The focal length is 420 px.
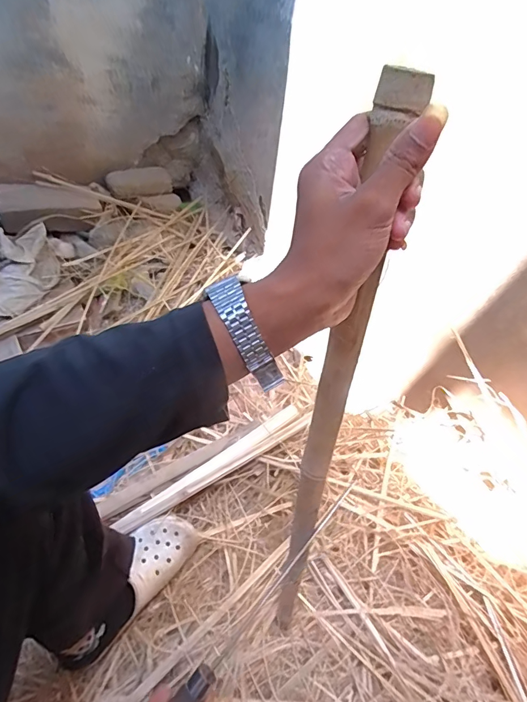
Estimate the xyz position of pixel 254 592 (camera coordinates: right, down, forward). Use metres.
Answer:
(-0.016, 0.404, 0.709)

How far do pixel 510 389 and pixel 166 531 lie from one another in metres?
0.641

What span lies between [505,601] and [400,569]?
16.3cm

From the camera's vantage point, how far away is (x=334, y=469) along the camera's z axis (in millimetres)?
850

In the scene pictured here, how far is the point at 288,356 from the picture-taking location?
113.2cm

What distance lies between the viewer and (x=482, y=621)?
681 millimetres

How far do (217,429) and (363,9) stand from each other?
3.313ft

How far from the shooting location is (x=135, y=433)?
10.26 inches

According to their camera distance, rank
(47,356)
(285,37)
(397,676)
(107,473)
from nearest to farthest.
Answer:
(47,356), (107,473), (397,676), (285,37)

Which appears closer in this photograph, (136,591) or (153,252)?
(136,591)

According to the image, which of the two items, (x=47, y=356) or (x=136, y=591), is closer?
(x=47, y=356)

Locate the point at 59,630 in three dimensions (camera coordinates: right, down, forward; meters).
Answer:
(-0.242, 0.332, 0.504)

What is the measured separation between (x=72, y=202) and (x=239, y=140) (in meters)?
0.542

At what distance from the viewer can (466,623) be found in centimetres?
68.9

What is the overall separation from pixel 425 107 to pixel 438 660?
78.2 centimetres

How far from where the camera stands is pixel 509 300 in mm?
701

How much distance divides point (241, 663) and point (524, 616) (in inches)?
17.81

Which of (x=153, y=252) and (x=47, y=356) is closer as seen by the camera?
(x=47, y=356)

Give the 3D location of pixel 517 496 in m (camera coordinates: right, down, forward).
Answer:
(0.471, 0.269, 0.785)

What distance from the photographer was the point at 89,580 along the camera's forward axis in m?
0.501

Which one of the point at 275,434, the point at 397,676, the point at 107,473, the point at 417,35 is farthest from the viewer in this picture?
the point at 417,35

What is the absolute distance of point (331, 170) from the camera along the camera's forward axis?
25.1 centimetres

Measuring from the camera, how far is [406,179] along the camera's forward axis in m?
0.238
